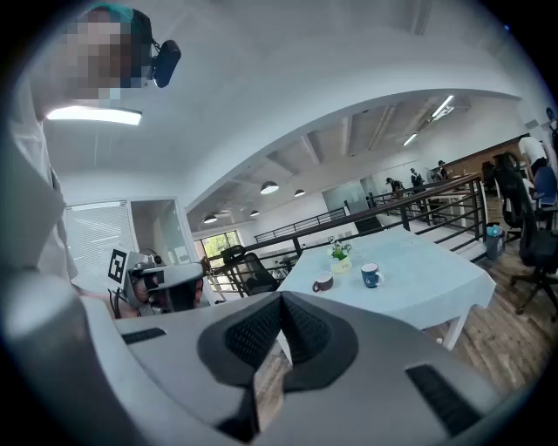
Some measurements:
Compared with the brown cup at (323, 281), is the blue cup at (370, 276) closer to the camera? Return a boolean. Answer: true
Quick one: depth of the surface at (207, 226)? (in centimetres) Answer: Looks like 623.5 cm.
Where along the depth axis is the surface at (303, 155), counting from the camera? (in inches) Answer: Depth: 227.6 in.
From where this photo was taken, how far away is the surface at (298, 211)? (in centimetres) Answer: Somewhere near 805.9 cm.
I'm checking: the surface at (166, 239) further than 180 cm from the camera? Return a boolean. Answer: true
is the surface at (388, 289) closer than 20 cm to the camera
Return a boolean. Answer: false
